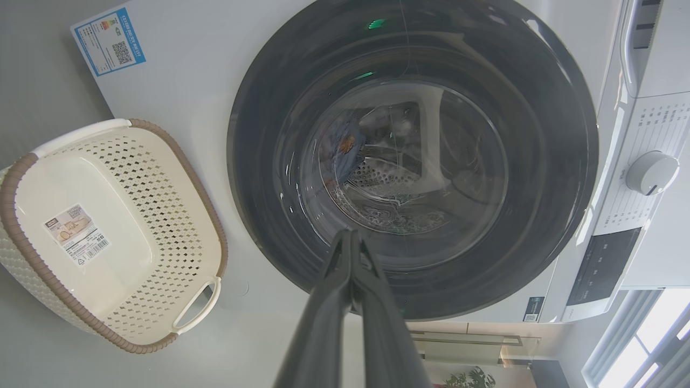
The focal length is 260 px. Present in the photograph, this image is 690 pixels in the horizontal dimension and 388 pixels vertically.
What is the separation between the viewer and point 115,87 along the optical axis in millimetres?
326

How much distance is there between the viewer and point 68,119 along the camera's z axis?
0.343 meters

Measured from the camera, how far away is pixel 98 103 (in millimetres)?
340
